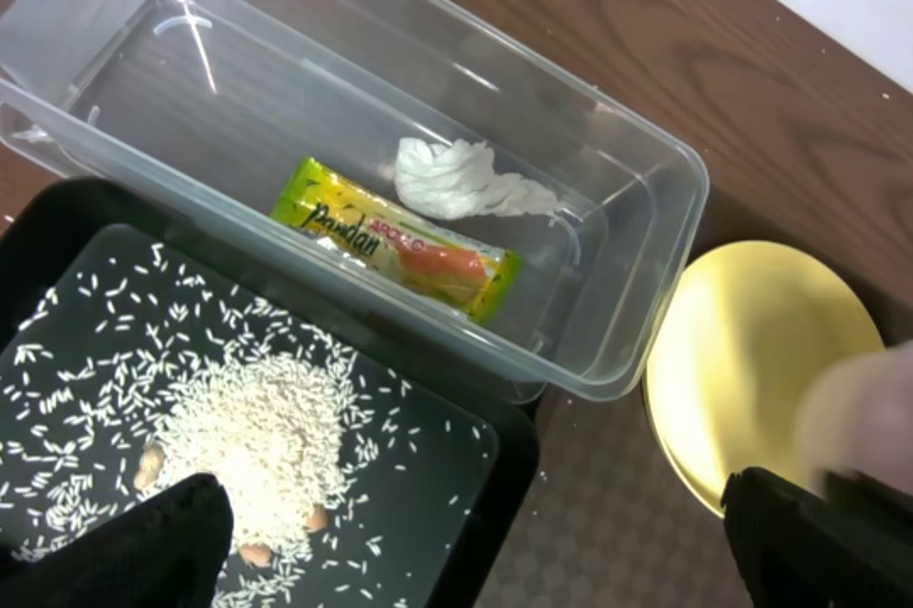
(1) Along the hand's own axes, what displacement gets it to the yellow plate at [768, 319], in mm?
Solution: Right: 200 millimetres, then down: 100 millimetres, then forward: 261 millimetres.
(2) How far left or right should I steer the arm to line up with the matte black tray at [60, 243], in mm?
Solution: Left: 208 millimetres.
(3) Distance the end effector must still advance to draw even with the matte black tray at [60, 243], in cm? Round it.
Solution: 19 centimetres.
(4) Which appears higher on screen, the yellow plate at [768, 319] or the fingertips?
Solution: The yellow plate at [768, 319].
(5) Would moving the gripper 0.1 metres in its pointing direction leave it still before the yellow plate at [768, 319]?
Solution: Yes.
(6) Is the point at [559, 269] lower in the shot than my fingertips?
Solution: No.
